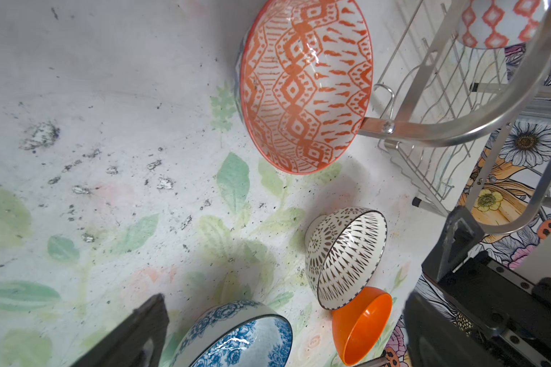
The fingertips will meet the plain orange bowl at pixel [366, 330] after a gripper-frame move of 0.132 meters right, 0.303 meters down and 0.180 meters forward.
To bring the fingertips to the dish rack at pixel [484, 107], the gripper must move 0.120 meters right, 0.054 meters up and 0.083 meters forward.
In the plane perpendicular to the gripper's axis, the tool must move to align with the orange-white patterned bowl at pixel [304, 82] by 0.018 meters right and 0.057 meters up.
